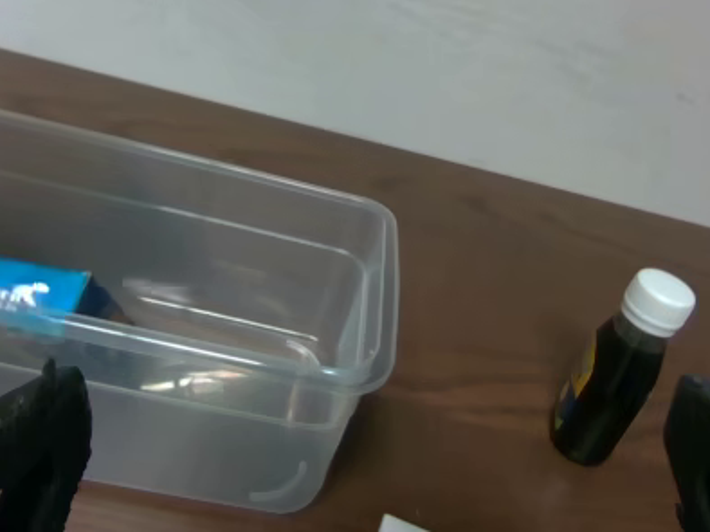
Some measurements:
Operator: If the photo is revealed on screen with an upward wipe, which of the dark bottle at column 604, row 394 or the white cap at column 660, row 296 shows up first?
Robot: the dark bottle
Operator: Which way, right or left, would I slide the gripper in a photo edit to move it away from the dark bottle at column 604, row 394?
Robot: left
